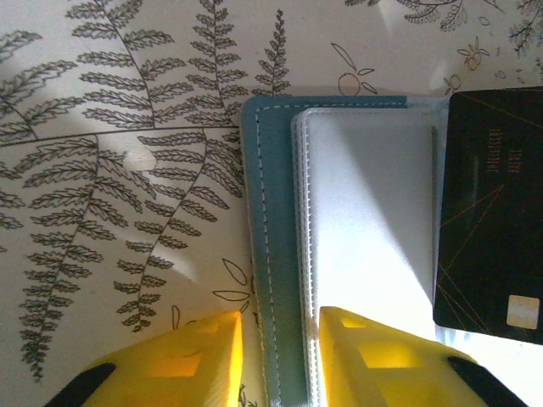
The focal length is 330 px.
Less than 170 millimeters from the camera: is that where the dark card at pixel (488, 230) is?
yes
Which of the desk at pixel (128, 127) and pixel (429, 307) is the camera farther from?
pixel (429, 307)
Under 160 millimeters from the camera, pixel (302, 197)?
yes
